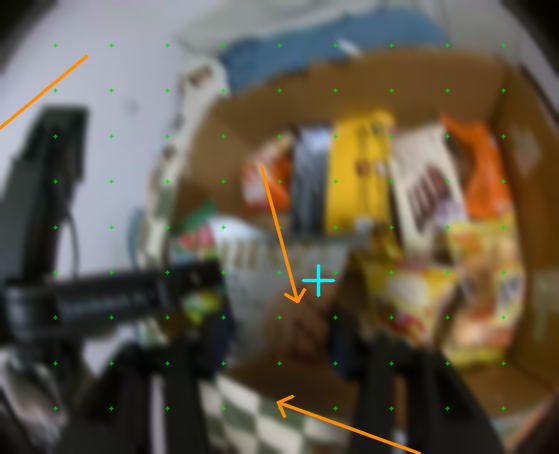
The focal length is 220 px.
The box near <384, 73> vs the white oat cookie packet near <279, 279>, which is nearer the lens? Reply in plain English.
The white oat cookie packet, by the look of it.
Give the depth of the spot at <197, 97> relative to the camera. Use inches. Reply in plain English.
I'd estimate 37.5 in.
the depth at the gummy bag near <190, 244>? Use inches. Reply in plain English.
5.5 in or so.
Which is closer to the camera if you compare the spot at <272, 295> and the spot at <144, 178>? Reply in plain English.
Going with the spot at <272, 295>.
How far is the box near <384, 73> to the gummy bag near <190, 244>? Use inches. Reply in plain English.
Roughly 8.3 in.
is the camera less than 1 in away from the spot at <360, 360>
nope
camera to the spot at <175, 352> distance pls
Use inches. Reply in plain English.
It's 2.4 in away.
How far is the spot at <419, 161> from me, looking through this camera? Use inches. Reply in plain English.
Its depth is about 5.9 in.
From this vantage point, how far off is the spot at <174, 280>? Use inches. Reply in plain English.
3.5 in or so.
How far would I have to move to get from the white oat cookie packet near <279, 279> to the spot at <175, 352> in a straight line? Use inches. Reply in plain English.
approx 2.2 in
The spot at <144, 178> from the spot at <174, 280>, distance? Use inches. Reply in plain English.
Approximately 43.6 in.
